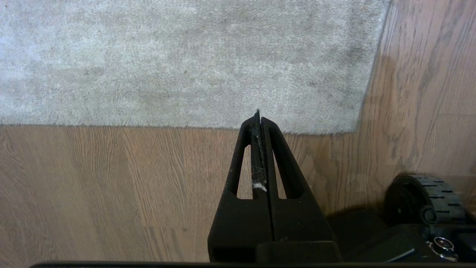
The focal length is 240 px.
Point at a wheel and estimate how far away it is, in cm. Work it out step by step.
Position in the image: (417, 192)
Edges: (384, 200), (459, 198)
Apparent size = √((459 - 384)² + (200 - 198)²) = 75 px
Real size ≈ 14.1 cm
Depth = focal length · real size / apparent size = 240 · 14.1 / 75 = 45.1 cm
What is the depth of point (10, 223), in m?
0.638
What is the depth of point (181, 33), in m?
0.414
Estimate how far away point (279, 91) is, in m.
0.441
